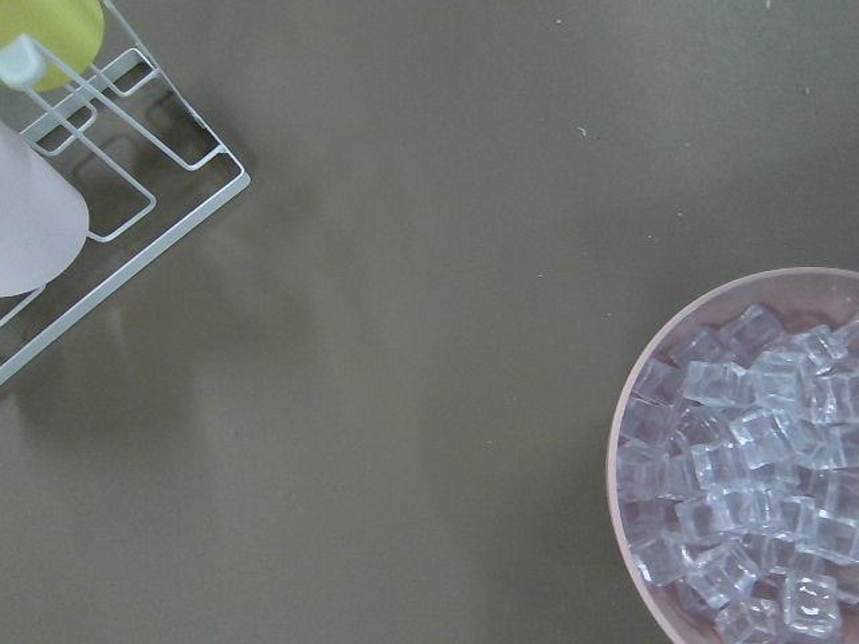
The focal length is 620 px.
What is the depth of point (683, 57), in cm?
43.1
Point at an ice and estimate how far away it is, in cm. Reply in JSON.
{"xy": [753, 620], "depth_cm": 30.0}
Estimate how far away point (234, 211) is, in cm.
41.8
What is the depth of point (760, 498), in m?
0.32
